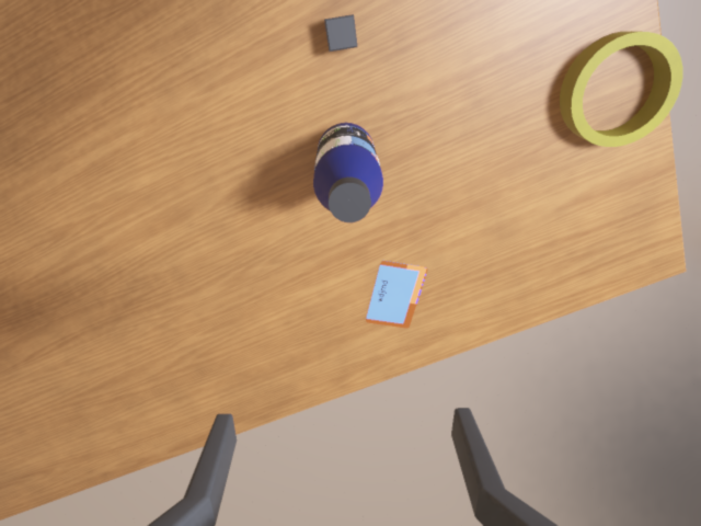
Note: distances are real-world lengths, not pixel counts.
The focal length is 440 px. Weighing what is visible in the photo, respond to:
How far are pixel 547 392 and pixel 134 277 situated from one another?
1.850m

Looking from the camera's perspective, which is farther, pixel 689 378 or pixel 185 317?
pixel 689 378

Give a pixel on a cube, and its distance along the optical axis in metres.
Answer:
(341, 33), 0.361 metres

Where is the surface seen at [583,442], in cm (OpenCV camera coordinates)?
(107.8, 82.9, 205.7)

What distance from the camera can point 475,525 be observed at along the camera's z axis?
2354 millimetres

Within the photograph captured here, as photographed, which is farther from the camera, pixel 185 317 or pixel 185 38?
pixel 185 317

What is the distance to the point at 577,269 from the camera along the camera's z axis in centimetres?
50.5

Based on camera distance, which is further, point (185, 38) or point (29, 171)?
point (29, 171)

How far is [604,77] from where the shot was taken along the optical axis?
1.334 ft

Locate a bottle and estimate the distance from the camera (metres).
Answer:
(347,172), 0.322 metres

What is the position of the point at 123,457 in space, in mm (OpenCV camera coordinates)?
(-325, 278, 636)

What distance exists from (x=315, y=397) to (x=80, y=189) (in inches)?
14.46

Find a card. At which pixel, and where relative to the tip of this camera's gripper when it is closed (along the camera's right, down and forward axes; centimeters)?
(395,294), offset (5.5, -1.9, 36.2)

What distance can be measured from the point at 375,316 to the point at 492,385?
1.521 meters

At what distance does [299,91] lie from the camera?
0.405 metres

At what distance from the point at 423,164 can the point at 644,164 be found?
0.224 metres

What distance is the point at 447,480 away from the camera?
7.101 feet

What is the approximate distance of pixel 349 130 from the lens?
1.273 feet

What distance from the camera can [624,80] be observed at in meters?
0.408

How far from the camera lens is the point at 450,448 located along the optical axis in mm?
2052
